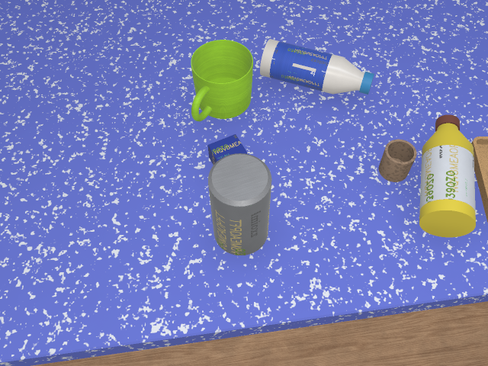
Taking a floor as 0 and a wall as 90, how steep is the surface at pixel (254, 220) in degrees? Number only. 90
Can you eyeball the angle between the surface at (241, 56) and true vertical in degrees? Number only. 1
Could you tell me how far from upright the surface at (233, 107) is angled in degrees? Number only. 3
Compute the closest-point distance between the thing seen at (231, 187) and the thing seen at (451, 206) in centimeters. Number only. 18
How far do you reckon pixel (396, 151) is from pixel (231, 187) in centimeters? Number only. 26
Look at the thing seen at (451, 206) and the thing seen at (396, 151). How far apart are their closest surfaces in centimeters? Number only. 1
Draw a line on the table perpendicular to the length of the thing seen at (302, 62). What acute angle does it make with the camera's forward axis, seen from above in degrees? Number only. 20
